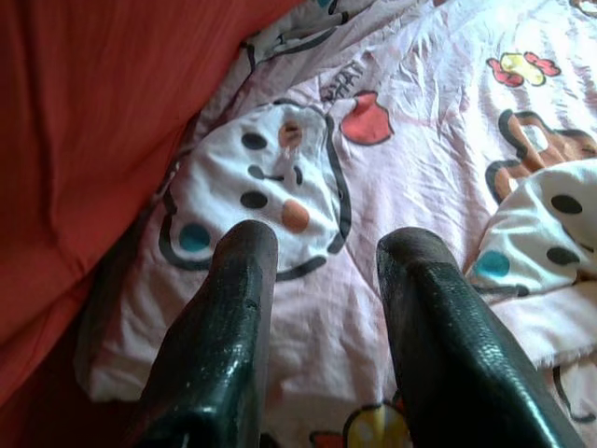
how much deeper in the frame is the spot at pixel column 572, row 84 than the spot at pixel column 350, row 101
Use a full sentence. Behind the spot at pixel column 350, row 101, at a greater camera distance, sits the spot at pixel column 572, row 84, by 11.4 cm.
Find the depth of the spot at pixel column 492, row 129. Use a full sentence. The spot at pixel column 492, row 129 is at a depth of 44.1 cm.
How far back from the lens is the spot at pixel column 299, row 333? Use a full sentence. The camera is separated from the spot at pixel column 299, row 333 by 29.2 cm.
